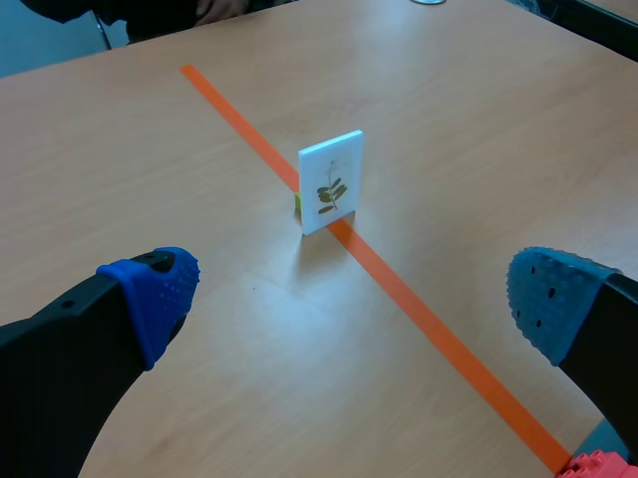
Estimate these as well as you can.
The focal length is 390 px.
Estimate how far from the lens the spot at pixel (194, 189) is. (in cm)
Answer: 39.1
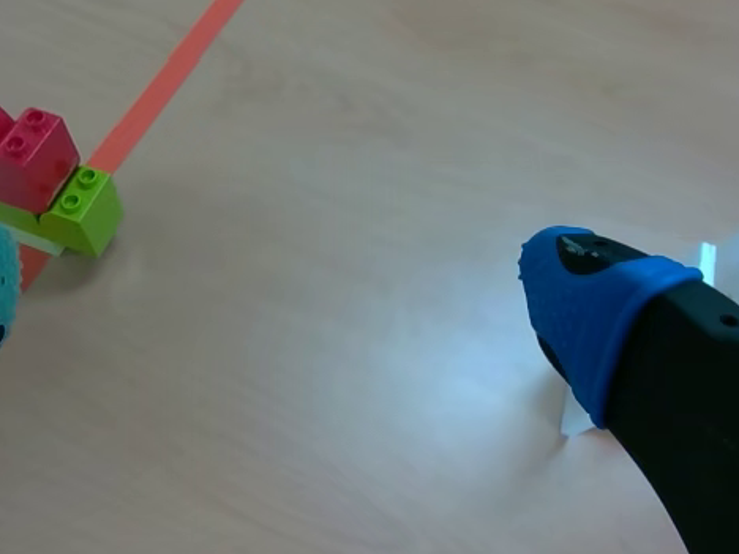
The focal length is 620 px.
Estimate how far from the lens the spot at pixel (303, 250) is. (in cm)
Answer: 37.5
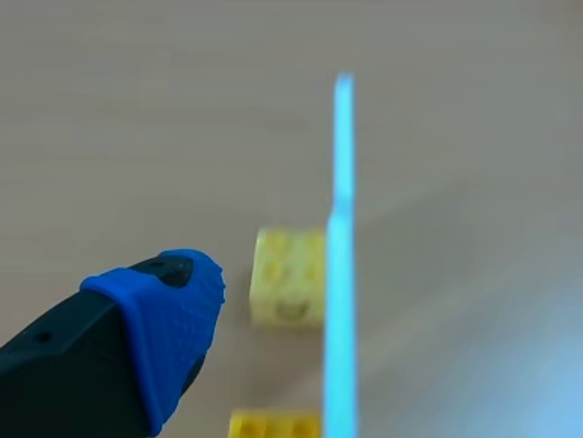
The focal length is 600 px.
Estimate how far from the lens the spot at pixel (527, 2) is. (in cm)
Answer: 40.8
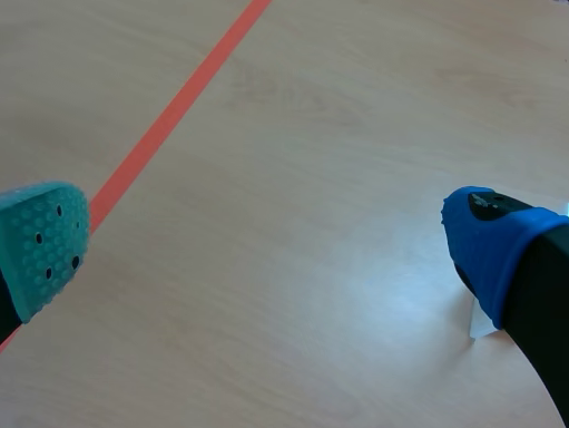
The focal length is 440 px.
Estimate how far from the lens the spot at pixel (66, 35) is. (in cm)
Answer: 47.3
